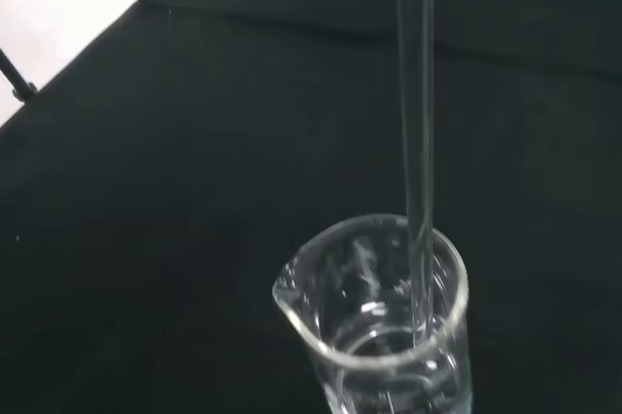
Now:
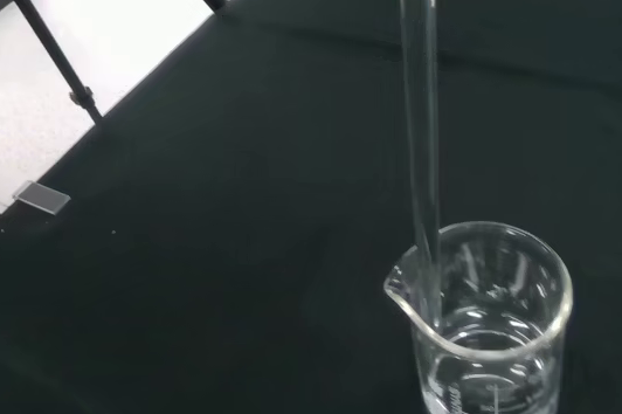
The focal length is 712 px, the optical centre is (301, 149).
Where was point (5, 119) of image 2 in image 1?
out of view
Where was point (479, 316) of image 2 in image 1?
[384, 314]
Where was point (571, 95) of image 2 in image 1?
[498, 73]
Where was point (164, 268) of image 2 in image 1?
[68, 274]
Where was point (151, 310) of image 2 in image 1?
[52, 320]
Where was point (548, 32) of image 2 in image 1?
[478, 8]
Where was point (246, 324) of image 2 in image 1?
[151, 332]
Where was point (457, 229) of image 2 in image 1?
[351, 224]
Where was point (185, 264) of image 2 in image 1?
[91, 269]
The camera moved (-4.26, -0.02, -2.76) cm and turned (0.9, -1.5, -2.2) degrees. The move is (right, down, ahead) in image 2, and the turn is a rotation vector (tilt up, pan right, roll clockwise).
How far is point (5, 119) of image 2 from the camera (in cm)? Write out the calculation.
Match in image 1: out of view, so can't triangulate
Depth by eye ≈ 188.3 cm
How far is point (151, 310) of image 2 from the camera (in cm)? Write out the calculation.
Match in image 1: (52, 320)
Lens distortion: small
Corrected for the turn = (52, 320) rotated by (-0.9, 1.5, 2.2) degrees = (65, 321)
Parallax in x = 65 - 151 = -86 px
Pixels from centre = 65 - 301 = -236 px
Depth = (focal length · move right - pixels from centre · move ahead) / parallax = (712 · (-4.26) - (-236) · (-2.76)) / (-86) = (-3033.12 - 651.36) / (-86) = -3684.48 / (-86) = 42.8 cm
